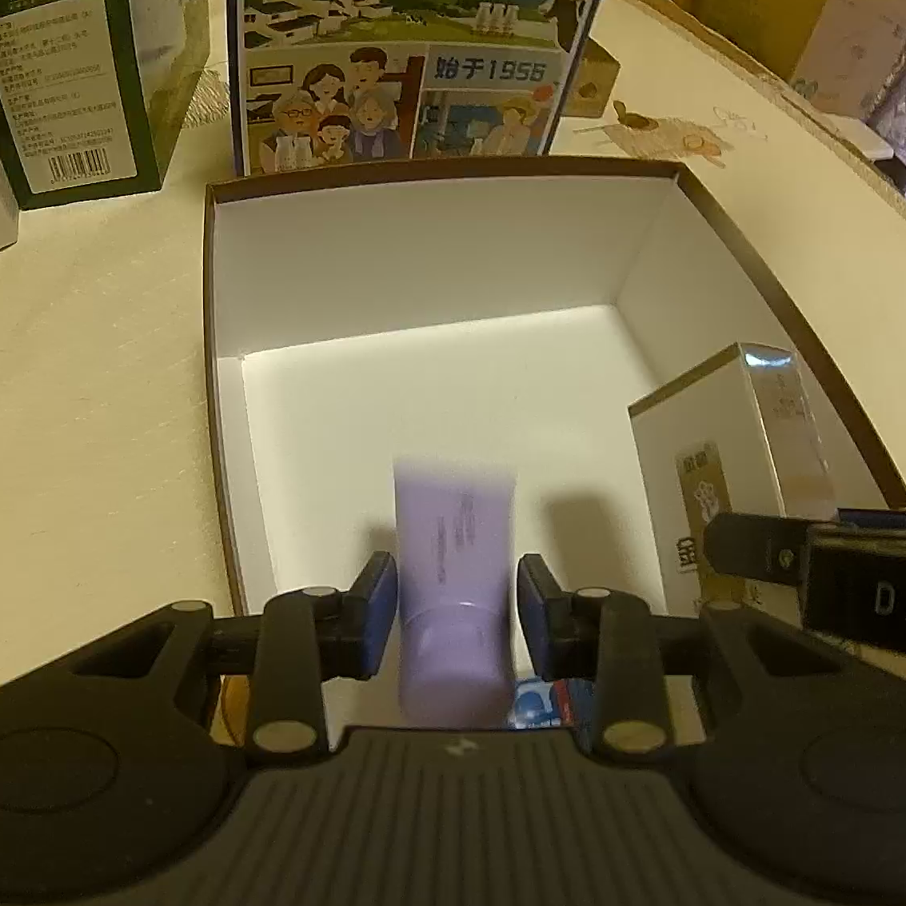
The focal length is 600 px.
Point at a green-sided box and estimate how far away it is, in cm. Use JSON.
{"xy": [87, 26], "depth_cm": 25.7}
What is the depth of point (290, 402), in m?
0.307
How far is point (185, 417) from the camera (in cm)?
29.5
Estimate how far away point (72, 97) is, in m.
0.297
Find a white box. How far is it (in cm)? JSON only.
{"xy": [492, 311], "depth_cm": 35.4}
